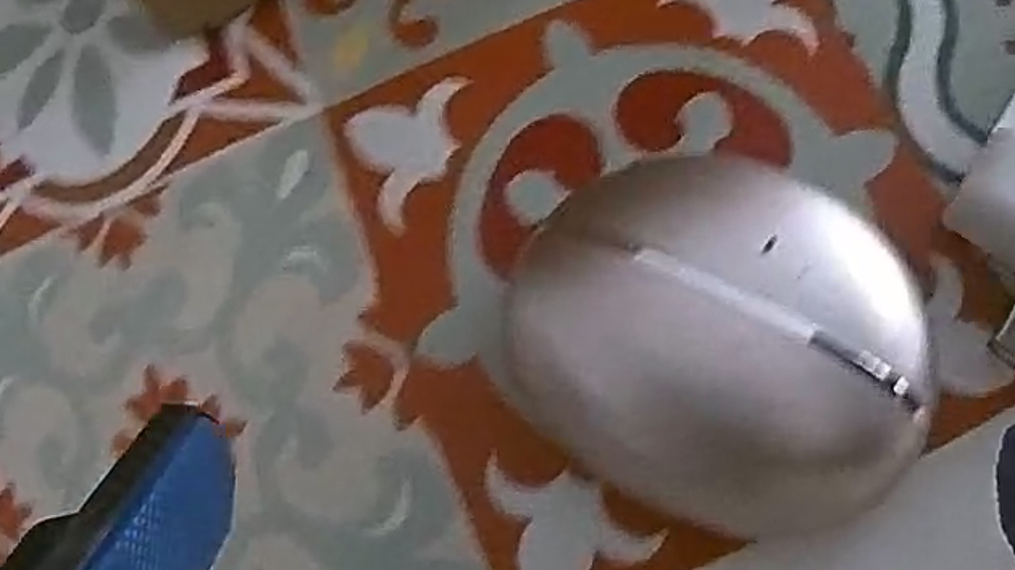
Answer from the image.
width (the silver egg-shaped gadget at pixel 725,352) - 6.0 cm
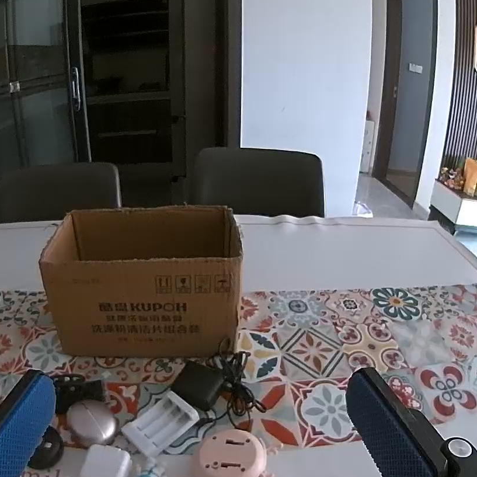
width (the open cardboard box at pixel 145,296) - 22.6 cm
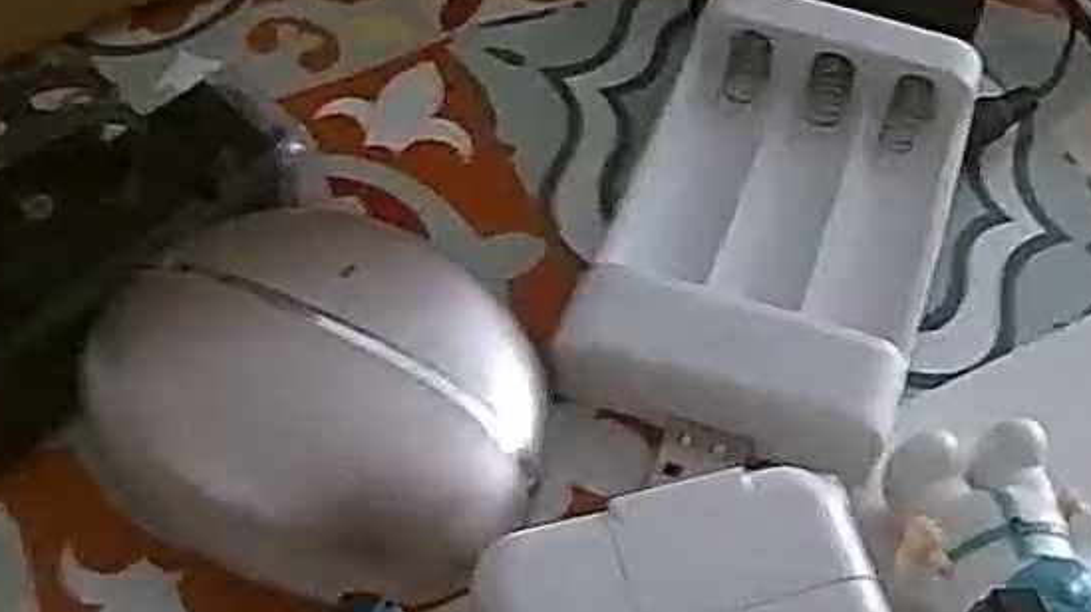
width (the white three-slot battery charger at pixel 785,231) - 4.7 cm
